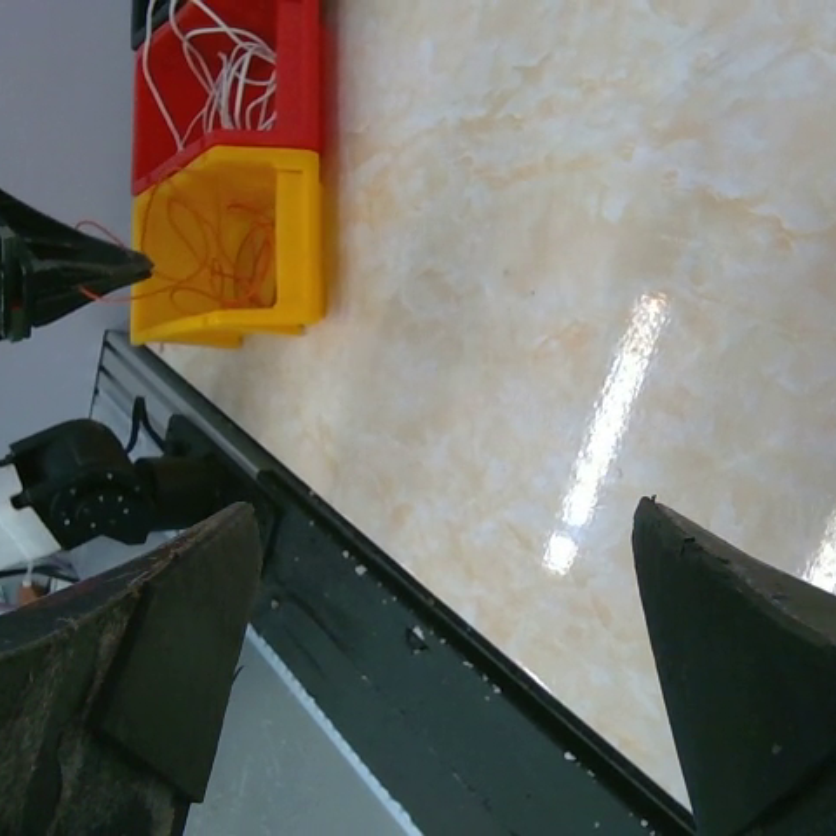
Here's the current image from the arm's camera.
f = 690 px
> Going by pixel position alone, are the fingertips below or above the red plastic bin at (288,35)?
Below.
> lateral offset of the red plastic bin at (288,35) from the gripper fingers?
Left: 0.117m.
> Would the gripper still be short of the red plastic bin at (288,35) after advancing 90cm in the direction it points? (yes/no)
No.
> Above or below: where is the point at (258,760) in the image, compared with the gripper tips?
Below.
